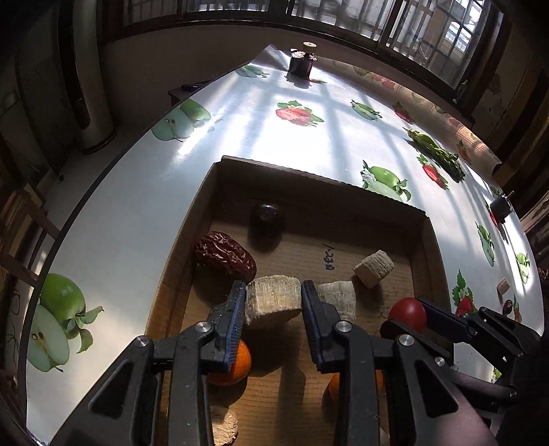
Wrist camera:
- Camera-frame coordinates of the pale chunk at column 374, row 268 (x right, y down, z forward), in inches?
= (2.9, 1.1, 5.5)
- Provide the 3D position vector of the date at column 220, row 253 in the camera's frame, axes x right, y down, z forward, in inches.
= (-1.3, 0.5, 5.0)
